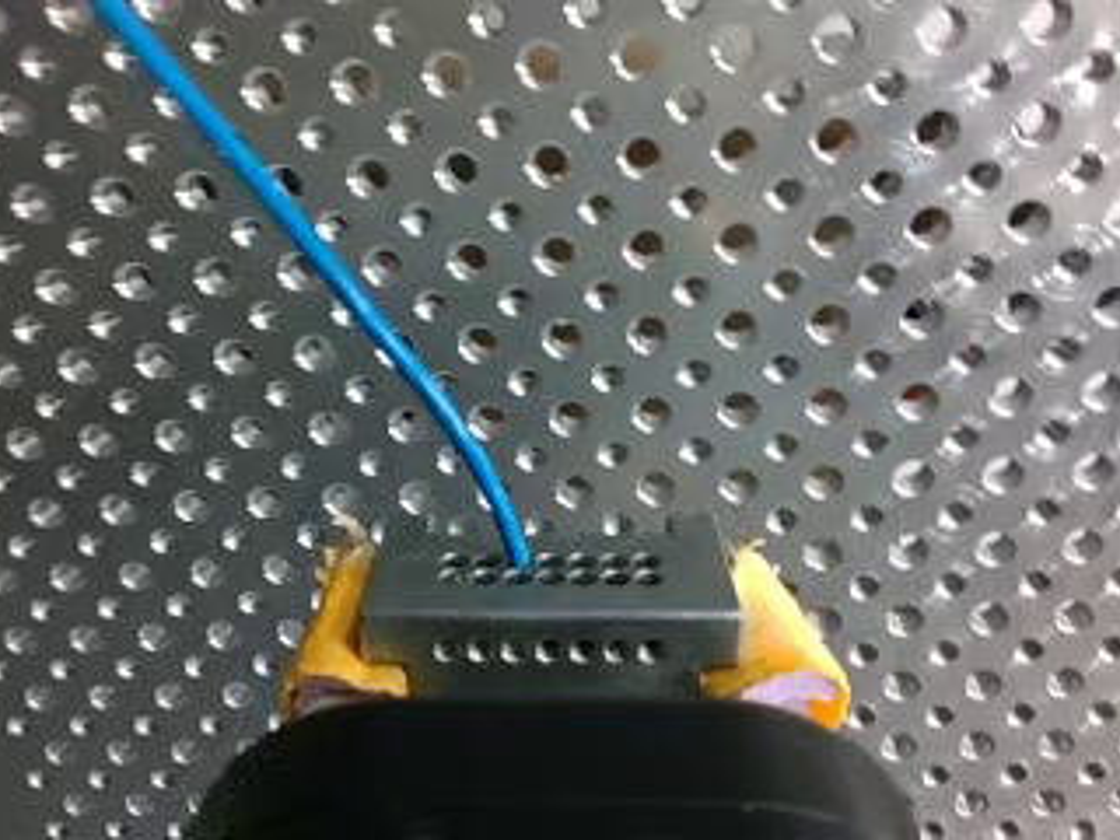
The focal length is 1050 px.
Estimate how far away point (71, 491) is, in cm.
27.7
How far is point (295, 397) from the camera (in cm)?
25.9
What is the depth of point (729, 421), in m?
0.251
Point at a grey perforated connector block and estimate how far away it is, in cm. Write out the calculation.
Location: (596, 624)
Edge pixels: (364, 617), (735, 604)
Size in the image = √((735 − 364)² + (617 − 604)²) = 371 px
True size ≈ 4.0 cm
Depth = focal length × true size / size in the image = 1050 × 4.0 / 371 = 11.3 cm
